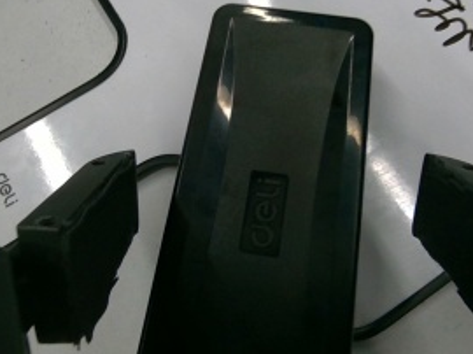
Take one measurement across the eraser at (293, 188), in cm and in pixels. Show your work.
True size ≈ 4.5 cm
Edges: (178, 178), (361, 194)
Apparent size = sqrt((361 - 178)^2 + (194 - 178)^2) = 184 px
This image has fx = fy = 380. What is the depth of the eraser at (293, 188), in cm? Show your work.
Distance from the camera = focal length * true size / apparent size = 380 * 4.5 / 184 = 9.3 cm
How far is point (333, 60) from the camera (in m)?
0.109
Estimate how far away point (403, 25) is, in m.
0.146
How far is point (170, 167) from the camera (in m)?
0.132
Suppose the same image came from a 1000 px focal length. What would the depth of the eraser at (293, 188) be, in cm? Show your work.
Distance from the camera = focal length * true size / apparent size = 1000 * 4.5 / 184 = 24.5 cm
